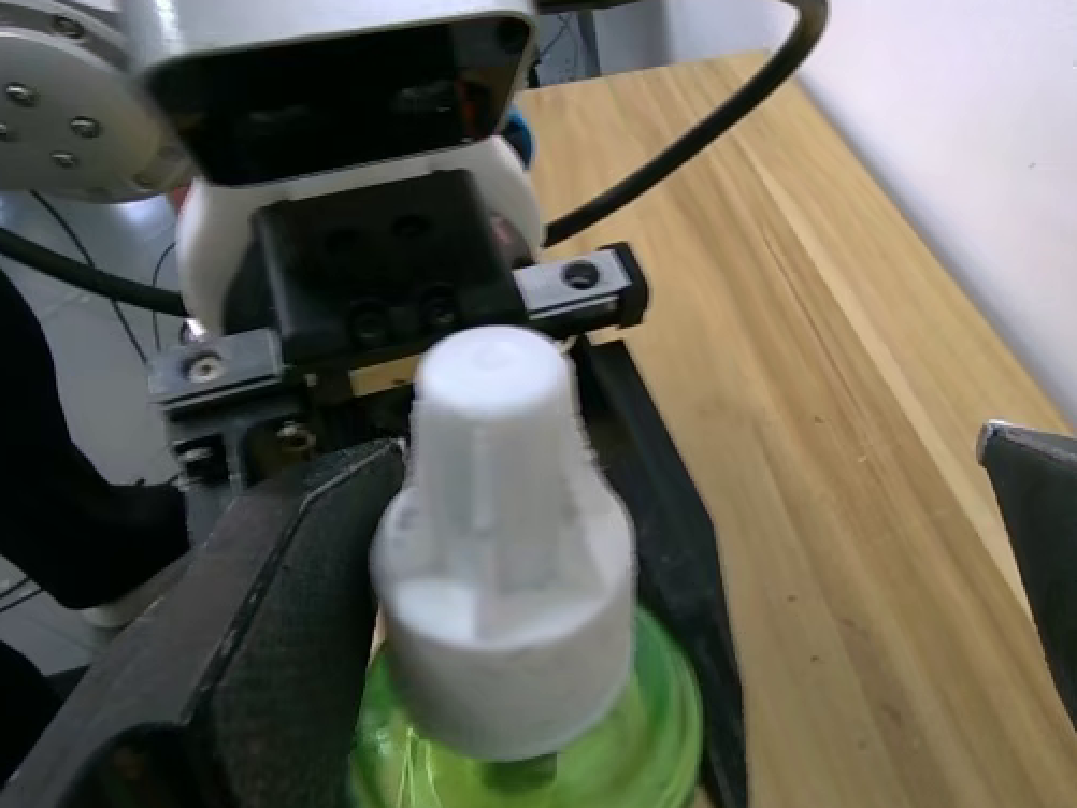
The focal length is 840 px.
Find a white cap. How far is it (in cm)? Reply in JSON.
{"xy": [504, 549], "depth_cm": 7.7}
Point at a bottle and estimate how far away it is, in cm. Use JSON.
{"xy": [527, 746], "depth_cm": 8.4}
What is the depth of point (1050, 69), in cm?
30.4
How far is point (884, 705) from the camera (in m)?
0.231
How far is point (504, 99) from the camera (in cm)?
10.6
